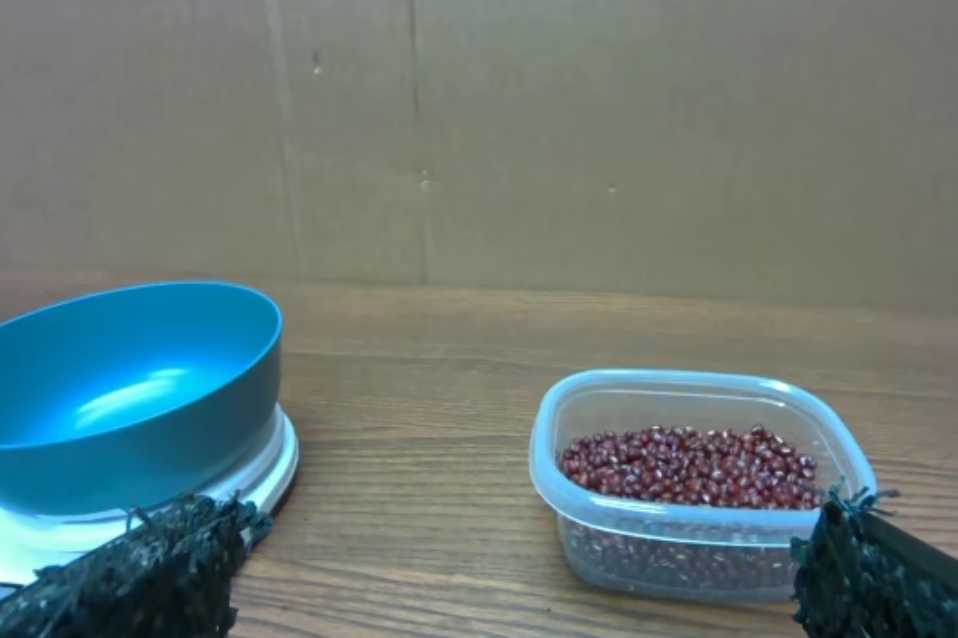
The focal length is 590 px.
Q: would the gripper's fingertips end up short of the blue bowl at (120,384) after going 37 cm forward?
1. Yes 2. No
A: 2.
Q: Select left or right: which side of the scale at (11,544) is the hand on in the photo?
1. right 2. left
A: 1.
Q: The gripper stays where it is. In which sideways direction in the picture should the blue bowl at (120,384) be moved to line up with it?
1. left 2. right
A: 2.
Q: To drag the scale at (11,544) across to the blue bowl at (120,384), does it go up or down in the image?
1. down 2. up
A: 2.
